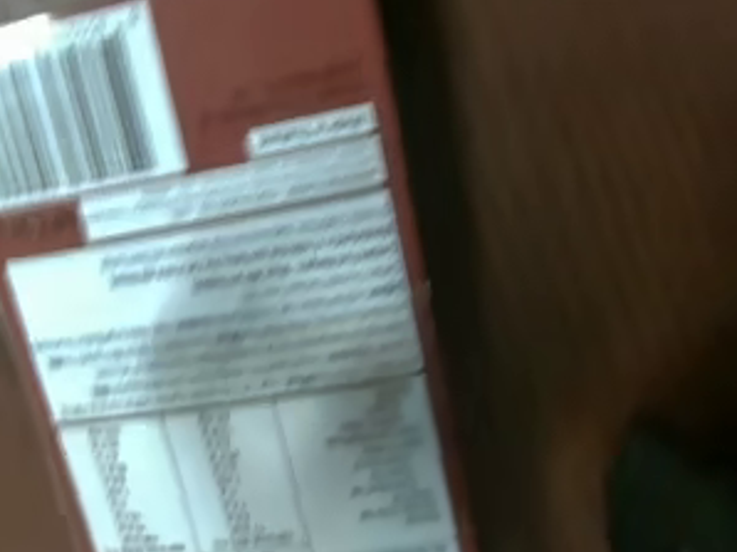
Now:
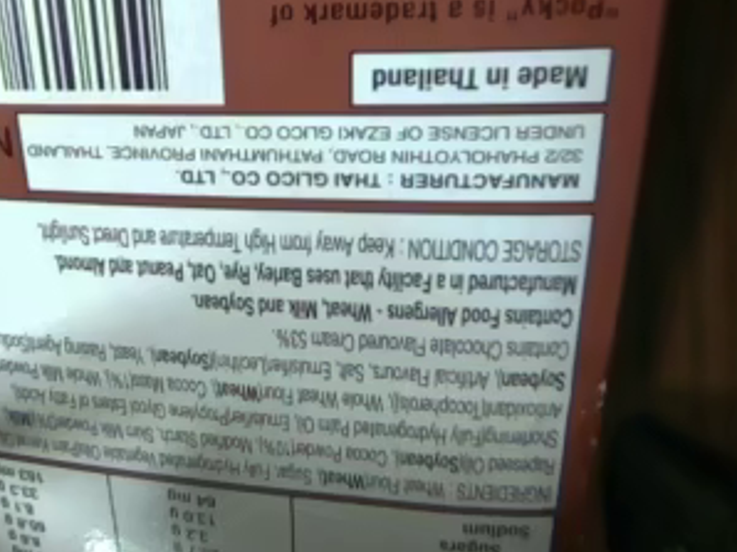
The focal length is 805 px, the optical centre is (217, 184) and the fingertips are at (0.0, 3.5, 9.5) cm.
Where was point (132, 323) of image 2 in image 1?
[161, 308]
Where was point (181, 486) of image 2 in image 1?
[207, 410]
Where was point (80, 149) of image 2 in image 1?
[116, 210]
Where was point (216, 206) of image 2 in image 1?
[196, 226]
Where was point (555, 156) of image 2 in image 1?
[362, 161]
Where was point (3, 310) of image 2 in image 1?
[84, 320]
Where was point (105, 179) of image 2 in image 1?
[132, 224]
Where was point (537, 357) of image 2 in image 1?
[386, 274]
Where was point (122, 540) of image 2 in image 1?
[177, 461]
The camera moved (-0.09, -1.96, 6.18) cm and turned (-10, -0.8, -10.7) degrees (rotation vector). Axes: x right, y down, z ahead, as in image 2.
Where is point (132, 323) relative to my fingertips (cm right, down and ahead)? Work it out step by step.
Match in image 1: (161, 308)
Lens distortion: small
With the camera's turn undone = (161, 308) rotated by (10, 0.8, 10.7) degrees = (164, 156)
Shift in y = 156 - 323 = -167 px
Pixels from centre = 156 - 184 = -28 px
Depth = (focal length × move down - pixels from centre × move ahead) / shift = (805 × (-1.96) - (-28) × 6.18) / (-167) = (-1577.8 - (-173.04)) / (-167) = -1404.76 / (-167) = 8.4 cm
Right of the camera = (x - centre x) × depth / focal length = (132 - 217) × 8.4 / 805 = -0.9 cm
Down from the camera = (y - centre y) × depth / focal length = (323 - 184) × 8.4 / 805 = 1.5 cm
From the fingertips = (right, down, depth) - fingertips = (-0.9, 1.5, 8.4) - (0.0, 3.5, 9.5) = (-0.9, -2.0, -1.1) cm
Between the fingers? no
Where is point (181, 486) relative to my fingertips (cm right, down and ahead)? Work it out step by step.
Match in image 1: (207, 410)
Lens distortion: small
With the camera's turn undone = (207, 410) rotated by (10, 0.8, 10.7) degrees = (191, 260)
Shift in y = 260 - 486 = -226 px
Pixels from centre = 260 - 184 = 76 px
Depth = (focal length × move down - pixels from centre × move ahead) / shift = (805 × (-1.96) - 76 × 6.18) / (-226) = (-1577.8 - 469.68) / (-226) = -2047.48 / (-226) = 9.1 cm
Right of the camera = (x - centre x) × depth / focal length = (181 - 217) × 9.1 / 805 = -0.4 cm
Down from the camera = (y - centre y) × depth / focal length = (486 - 184) × 9.1 / 805 = 3.4 cm
From the fingertips = (right, down, depth) - fingertips = (-0.4, 3.4, 9.1) - (0.0, 3.5, 9.5) = (-0.4, -0.1, -0.4) cm
Between the fingers? yes
